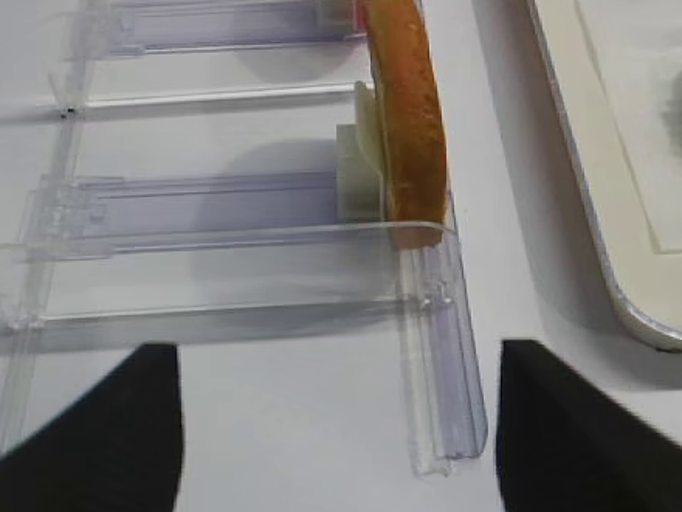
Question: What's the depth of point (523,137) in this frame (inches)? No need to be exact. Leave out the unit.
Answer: 14

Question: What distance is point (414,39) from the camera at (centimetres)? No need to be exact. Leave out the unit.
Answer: 26

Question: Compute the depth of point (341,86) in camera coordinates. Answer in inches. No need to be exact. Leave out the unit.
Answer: 15

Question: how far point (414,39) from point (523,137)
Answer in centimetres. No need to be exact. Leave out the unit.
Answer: 12

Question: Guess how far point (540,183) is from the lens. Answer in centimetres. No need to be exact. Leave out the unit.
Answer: 35

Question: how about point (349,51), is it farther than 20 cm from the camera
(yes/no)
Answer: yes

